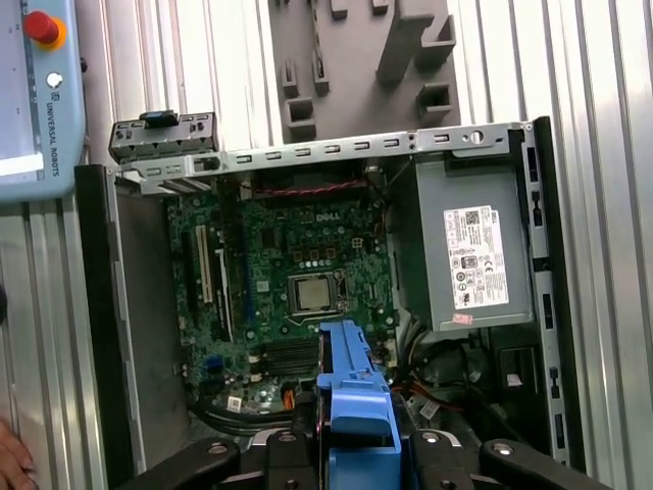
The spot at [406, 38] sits 0.362 m from the camera.
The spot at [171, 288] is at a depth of 0.449 m.
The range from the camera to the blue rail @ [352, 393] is 0.128 m.
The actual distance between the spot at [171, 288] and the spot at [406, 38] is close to 0.350 m.
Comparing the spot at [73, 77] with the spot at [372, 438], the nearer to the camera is the spot at [372, 438].
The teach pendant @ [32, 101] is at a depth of 0.437 m.
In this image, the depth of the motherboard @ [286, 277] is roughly 0.453 m.
